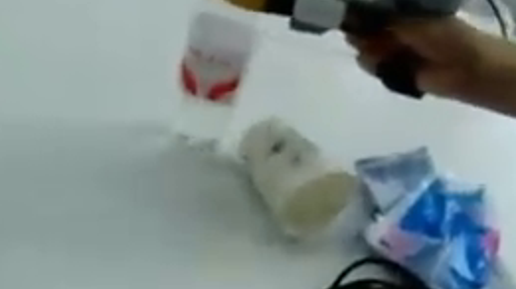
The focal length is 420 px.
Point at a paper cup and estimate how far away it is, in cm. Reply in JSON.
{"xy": [305, 189], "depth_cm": 30.0}
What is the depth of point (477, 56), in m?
0.286
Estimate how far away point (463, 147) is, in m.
0.559
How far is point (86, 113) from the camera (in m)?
0.349
